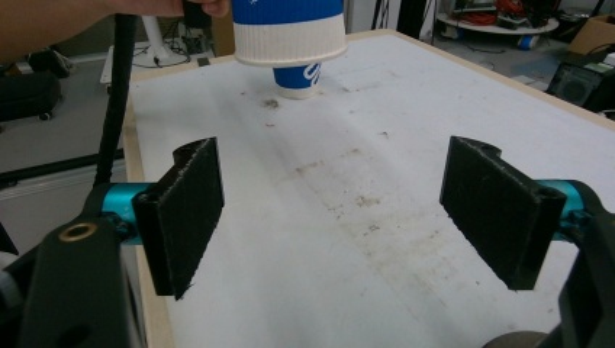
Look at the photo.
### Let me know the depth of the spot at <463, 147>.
Approx. 9.7cm

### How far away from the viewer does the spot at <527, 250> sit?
Approx. 7.2cm

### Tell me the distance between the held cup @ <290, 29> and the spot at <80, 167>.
Approx. 157.6cm

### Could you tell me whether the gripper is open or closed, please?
The gripper is open, with a wide gap between its fingers.

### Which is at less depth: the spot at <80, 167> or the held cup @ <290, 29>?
The held cup @ <290, 29>

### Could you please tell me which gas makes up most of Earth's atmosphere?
Nitrogen makes up most of Earth's atmosphere.

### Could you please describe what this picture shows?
A gripper with two black fingers is positioned over a scuffed white table, while a person's hand holds a blue and white cup near another blue and white cup on the table.

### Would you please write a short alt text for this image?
Black gripper fingers above a marked white table with two blue and white cups.

